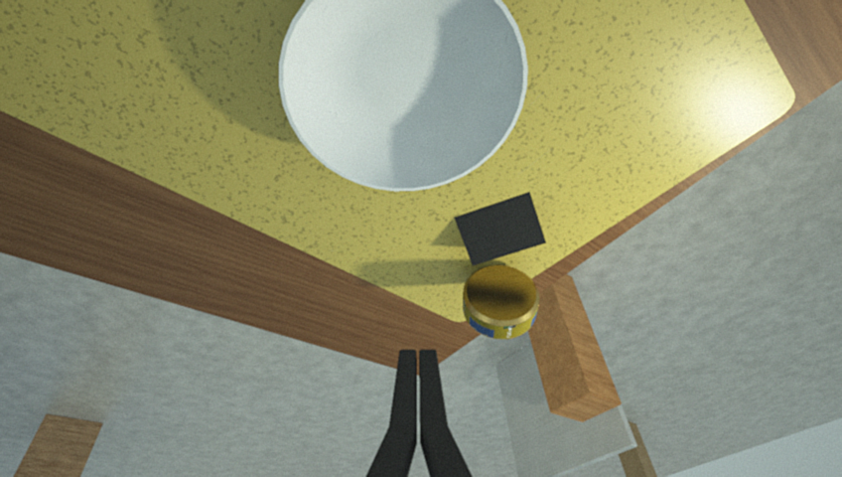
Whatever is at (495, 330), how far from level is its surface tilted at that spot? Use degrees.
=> 16
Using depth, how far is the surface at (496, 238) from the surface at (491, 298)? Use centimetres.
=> 7.0
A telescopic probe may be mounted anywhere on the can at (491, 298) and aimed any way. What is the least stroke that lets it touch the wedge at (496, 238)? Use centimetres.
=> 3.1
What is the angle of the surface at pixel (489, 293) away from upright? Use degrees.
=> 0
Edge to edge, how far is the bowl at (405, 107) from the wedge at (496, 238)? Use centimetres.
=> 8.9
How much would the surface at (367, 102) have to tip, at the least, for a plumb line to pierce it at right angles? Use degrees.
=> 2
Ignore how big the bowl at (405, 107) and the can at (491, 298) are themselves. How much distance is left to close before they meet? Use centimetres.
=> 16.0
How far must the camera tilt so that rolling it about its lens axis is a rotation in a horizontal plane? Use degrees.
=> 46
